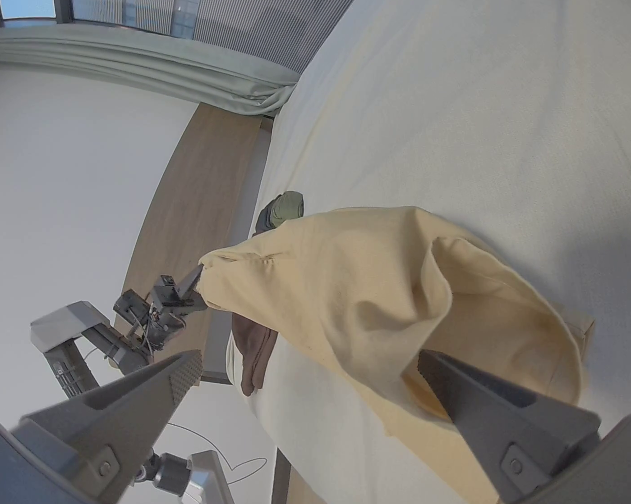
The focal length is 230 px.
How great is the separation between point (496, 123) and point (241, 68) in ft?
4.18

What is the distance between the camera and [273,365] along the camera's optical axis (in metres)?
0.47

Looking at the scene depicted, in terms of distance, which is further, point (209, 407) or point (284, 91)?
point (284, 91)

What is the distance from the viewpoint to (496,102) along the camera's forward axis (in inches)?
6.06

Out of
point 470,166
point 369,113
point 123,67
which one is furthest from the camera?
point 123,67

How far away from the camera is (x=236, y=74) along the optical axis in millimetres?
978

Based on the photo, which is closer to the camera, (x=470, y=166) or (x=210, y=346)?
(x=470, y=166)

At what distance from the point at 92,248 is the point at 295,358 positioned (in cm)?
105.2

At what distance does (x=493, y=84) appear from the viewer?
0.15m

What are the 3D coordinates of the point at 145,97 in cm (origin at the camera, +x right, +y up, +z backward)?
(-99.9, 89.2, -100.5)

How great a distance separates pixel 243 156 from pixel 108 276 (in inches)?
34.43

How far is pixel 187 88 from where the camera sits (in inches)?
39.74

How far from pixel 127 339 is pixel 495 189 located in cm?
57.7

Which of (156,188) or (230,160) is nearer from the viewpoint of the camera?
(156,188)

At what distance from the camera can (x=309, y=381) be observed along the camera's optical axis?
339mm

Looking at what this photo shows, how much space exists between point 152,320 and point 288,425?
30.6 centimetres

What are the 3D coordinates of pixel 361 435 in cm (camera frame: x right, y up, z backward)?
(5.0, -20.1, -21.9)

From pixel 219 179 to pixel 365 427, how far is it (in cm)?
114.6

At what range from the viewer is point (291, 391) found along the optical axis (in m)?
0.38

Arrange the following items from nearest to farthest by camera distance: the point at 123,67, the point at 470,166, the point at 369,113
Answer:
the point at 470,166, the point at 369,113, the point at 123,67

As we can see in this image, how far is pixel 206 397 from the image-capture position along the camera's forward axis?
0.85 meters

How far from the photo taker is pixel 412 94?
26.1cm

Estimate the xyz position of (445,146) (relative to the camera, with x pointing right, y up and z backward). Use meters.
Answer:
(0.134, 0.105, -0.207)
